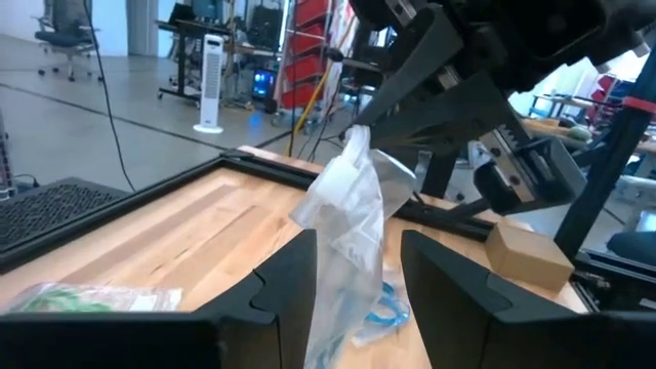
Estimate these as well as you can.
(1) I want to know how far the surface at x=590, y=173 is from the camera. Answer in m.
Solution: Around 0.58 m
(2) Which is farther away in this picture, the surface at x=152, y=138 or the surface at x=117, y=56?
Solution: The surface at x=117, y=56
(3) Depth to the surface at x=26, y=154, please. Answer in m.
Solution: Around 2.26 m
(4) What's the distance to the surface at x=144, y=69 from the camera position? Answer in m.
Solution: Around 5.22 m
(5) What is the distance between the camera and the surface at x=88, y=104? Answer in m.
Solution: Around 3.53 m
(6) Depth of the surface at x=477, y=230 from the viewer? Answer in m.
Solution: Around 0.66 m
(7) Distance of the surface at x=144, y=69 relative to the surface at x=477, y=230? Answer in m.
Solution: Around 5.94 m
